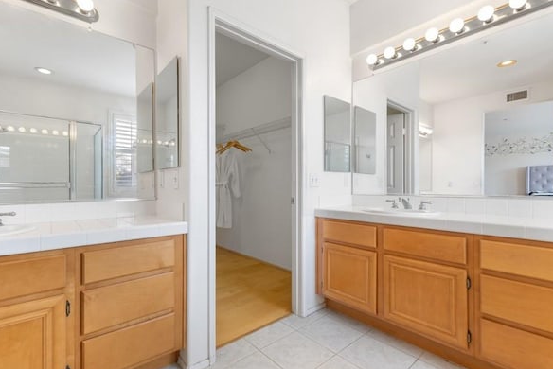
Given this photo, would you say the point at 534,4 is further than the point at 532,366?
Yes

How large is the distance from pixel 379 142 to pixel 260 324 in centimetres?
182

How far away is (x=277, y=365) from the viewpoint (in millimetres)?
1538

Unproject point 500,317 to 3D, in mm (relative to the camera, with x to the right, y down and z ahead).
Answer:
(1111, 662, 1359)

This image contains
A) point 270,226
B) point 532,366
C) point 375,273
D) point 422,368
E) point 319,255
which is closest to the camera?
point 532,366

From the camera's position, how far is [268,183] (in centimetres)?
339

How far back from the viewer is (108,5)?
170 cm

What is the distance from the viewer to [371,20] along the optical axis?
2.41 metres

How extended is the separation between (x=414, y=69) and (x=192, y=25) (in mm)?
1758

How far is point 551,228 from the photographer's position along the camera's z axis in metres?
1.22

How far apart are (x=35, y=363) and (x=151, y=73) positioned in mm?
1732

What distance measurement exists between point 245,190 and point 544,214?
2.93 m

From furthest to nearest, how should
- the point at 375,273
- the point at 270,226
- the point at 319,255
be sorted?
the point at 270,226 → the point at 319,255 → the point at 375,273

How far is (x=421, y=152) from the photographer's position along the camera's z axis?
2.19m

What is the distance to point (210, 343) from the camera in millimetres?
1541

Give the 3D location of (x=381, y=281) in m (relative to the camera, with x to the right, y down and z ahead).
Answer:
(0.70, 0.65, 1.80)

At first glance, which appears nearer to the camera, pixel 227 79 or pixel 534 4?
pixel 534 4

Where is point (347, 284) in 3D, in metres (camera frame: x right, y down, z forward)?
(0.53, 0.74, 1.99)

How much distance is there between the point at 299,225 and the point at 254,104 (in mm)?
2009

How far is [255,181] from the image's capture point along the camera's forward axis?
11.8ft

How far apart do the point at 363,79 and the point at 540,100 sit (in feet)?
4.02

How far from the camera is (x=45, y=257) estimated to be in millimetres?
1071
